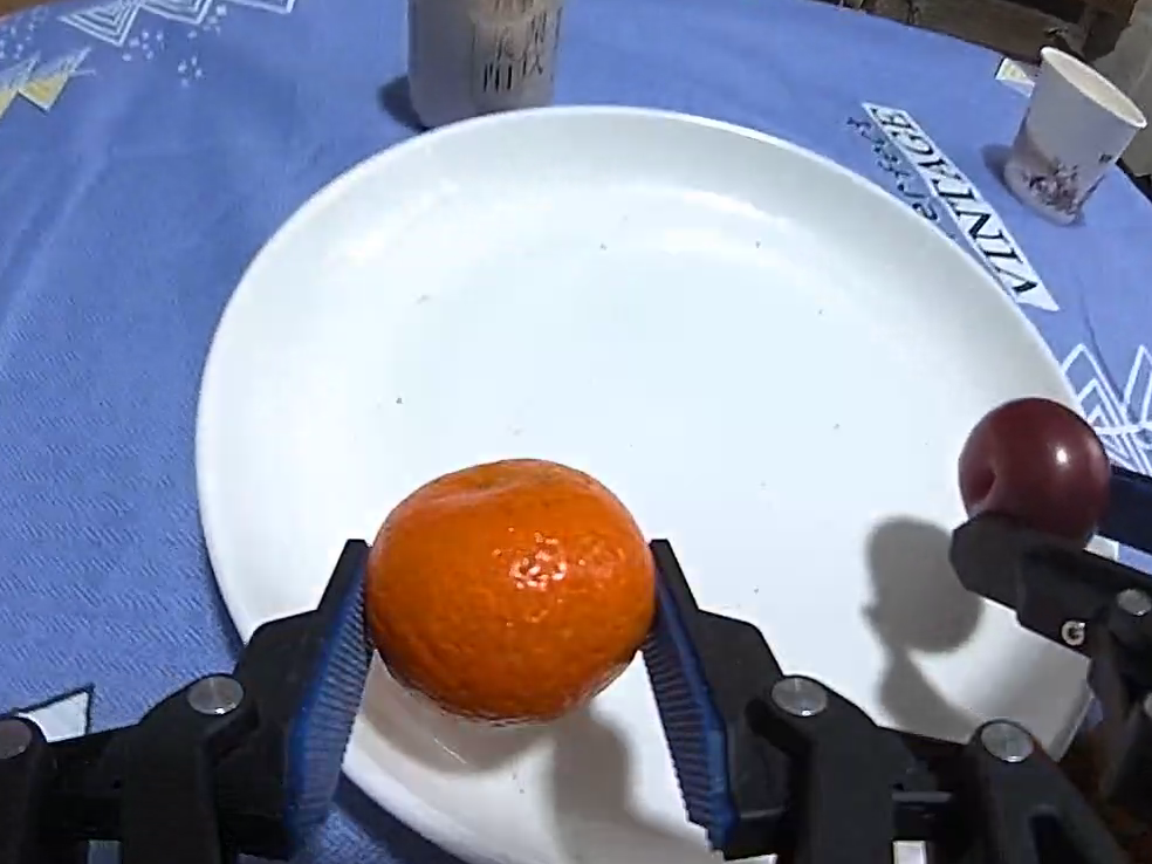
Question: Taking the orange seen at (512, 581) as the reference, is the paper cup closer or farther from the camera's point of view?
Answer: farther

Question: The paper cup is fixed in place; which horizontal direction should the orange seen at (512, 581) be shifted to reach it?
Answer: right

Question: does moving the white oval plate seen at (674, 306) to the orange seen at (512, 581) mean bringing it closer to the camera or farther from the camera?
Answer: closer

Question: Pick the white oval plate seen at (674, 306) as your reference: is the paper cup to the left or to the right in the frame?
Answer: right

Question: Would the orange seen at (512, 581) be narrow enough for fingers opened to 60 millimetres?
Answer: Yes

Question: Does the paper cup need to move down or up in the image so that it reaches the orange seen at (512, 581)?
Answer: down

